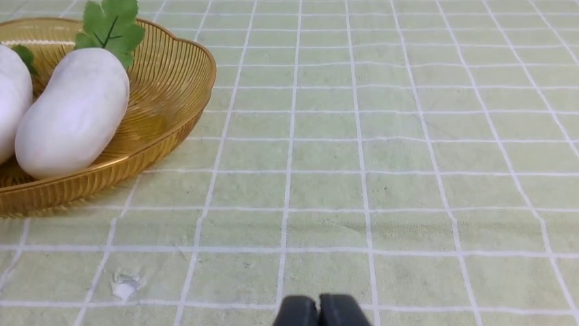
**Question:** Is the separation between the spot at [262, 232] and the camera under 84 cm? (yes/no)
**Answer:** yes

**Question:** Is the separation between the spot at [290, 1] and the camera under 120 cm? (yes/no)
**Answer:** yes

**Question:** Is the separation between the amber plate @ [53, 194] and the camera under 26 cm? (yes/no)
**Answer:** no

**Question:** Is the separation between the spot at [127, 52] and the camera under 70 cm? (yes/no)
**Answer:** yes

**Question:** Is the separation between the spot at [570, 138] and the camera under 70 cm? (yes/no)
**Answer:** yes

